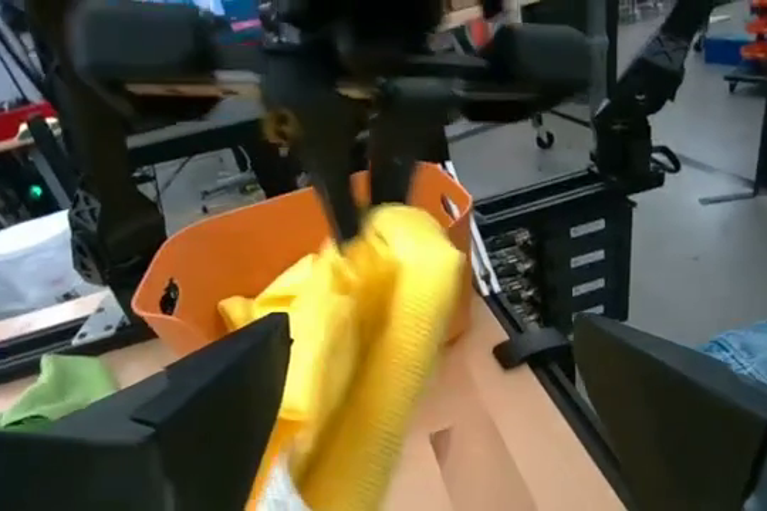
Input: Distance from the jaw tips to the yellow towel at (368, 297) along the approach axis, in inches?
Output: 1.9
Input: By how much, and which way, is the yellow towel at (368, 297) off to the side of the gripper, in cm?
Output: left by 2.0
